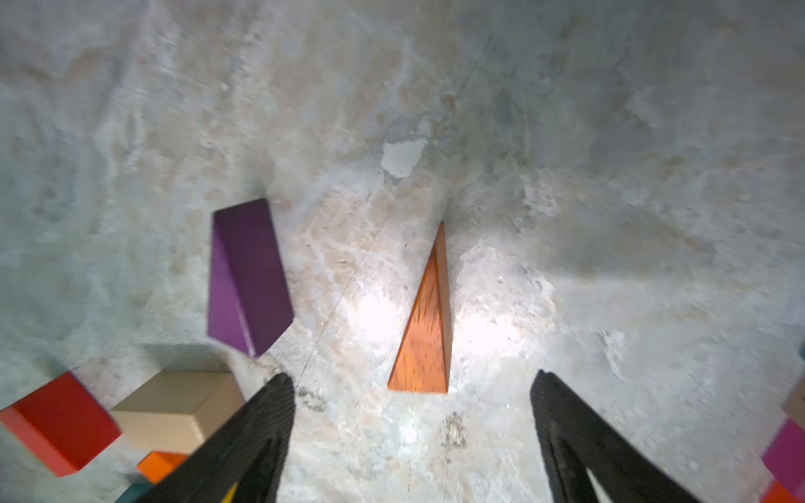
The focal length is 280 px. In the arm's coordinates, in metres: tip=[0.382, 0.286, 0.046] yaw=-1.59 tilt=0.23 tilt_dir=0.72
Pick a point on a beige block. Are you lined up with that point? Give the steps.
Beige block: pixel (172, 414)
Where the gripper would land: (414, 390)
Offset right in the image ≈ -0.127 m
Offset up in the image ≈ -0.043 m
Image right, in the arm's axes = (cos(yaw), sin(yaw)) = (cos(-1.59), sin(-1.59)) = (-0.019, -1.000)
Image up, in the arm's axes = (-sin(yaw), cos(yaw)) = (1.000, -0.019)
Move = offset right · image right + offset up · image up = -0.127 · (-0.019, -1.000) + (-0.043) · (1.000, -0.019) = (-0.041, 0.128) m
Goal = tip + move = (0.382, 0.286) + (-0.041, 0.128) = (0.341, 0.414) m
Distance to move = √((-0.041)² + 0.128²) = 0.134 m
Lined up (within 0.02 m)? 0.134 ≥ 0.02, so no
